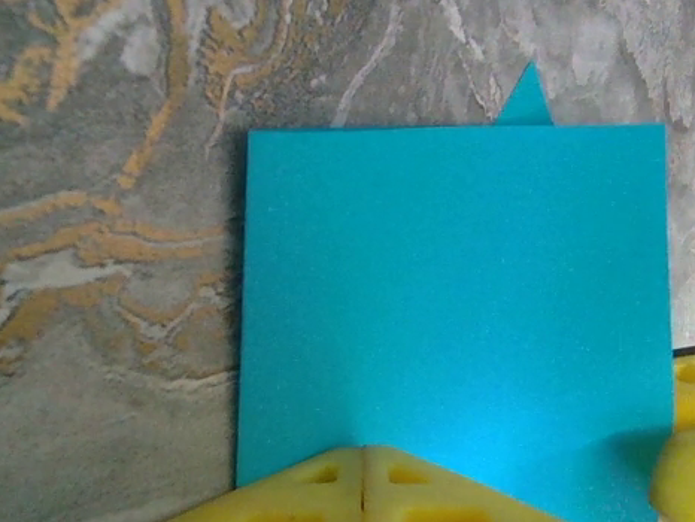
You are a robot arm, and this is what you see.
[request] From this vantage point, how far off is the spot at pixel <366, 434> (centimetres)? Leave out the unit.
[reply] 8.7
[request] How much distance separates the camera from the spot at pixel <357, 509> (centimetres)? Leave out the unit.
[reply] 7.0
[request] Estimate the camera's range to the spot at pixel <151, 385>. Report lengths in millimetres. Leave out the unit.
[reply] 64
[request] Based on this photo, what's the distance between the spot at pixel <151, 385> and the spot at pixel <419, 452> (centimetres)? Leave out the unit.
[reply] 4.9
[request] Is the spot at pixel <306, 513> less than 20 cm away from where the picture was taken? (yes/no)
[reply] yes
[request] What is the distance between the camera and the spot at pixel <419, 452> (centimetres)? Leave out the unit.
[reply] 9.5
